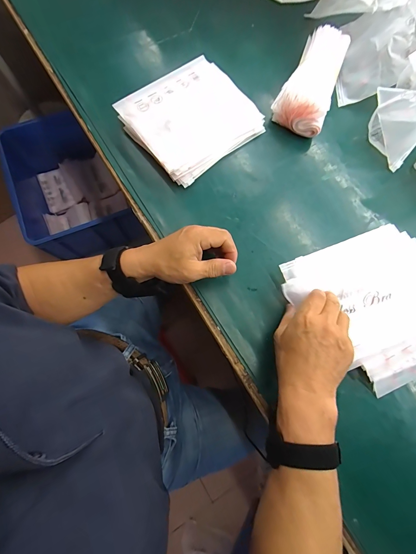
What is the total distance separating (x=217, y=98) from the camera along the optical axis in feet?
1.542

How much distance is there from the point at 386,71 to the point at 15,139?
1.185 metres

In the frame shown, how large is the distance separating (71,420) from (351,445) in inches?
14.45

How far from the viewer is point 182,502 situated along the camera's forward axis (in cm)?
105.9

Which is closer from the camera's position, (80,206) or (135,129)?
(135,129)

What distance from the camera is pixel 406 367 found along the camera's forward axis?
1.268 feet

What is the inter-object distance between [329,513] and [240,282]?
275mm

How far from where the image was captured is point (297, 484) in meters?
0.271

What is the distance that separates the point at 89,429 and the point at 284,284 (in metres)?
0.282

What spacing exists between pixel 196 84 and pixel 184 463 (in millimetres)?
700

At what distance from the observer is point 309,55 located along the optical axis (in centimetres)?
47.7

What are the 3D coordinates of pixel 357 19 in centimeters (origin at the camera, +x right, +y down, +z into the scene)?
(28.7, -49.6, 52.4)

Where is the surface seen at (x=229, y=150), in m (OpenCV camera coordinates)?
(0.036, -0.216, 0.465)

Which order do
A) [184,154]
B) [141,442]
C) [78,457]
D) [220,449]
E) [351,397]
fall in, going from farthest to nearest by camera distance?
[220,449], [184,154], [351,397], [141,442], [78,457]

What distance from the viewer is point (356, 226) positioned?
0.452 m

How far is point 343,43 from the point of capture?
19.06 inches

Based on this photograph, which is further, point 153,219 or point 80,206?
point 80,206

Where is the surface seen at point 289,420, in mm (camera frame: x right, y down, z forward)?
(87, 153, 296)

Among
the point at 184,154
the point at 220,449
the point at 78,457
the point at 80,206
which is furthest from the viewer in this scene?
the point at 80,206

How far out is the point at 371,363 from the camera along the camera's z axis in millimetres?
375

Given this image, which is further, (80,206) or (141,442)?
(80,206)

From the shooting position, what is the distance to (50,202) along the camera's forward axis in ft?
3.873

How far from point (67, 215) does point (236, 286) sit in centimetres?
103.7
